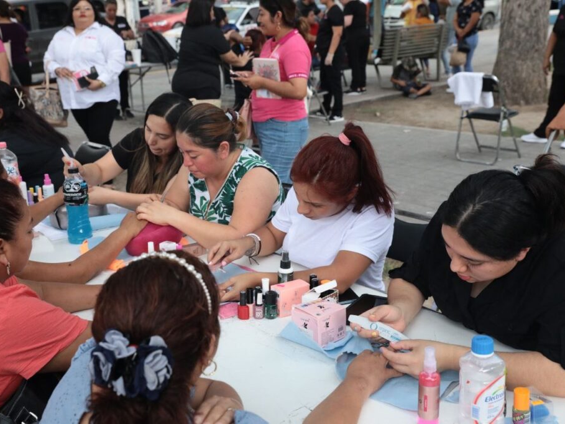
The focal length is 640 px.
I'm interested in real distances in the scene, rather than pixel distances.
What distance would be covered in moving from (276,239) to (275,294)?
0.62 metres

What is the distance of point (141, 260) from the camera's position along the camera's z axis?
1.27 metres

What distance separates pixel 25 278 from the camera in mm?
2415

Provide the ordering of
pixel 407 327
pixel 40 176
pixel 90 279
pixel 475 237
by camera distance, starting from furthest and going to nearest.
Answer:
pixel 40 176, pixel 90 279, pixel 407 327, pixel 475 237

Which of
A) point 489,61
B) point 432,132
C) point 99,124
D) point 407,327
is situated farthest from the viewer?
point 489,61

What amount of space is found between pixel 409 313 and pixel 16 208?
1256 mm

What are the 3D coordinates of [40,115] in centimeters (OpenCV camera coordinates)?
(-156, -62, 415)

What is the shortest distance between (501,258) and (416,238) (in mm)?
1007

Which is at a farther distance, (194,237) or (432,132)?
(432,132)

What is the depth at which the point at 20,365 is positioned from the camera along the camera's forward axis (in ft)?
5.57

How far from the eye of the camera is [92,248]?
2661 millimetres

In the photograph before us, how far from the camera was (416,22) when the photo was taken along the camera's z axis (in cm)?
1164

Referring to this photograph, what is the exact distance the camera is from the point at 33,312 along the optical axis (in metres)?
1.70

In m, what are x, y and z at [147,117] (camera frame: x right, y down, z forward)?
(-0.71, -0.50, 3.40)

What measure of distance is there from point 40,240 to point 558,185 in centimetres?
228

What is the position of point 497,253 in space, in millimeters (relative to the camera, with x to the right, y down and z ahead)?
(575, 112, 1717)

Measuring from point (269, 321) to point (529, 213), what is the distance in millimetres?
904

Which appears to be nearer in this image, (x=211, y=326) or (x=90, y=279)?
(x=211, y=326)

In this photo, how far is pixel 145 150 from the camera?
11.7ft

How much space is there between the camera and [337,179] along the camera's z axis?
2376mm

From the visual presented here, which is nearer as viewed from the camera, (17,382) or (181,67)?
(17,382)

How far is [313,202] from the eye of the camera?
2.44 metres

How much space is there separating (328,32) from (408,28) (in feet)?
6.57
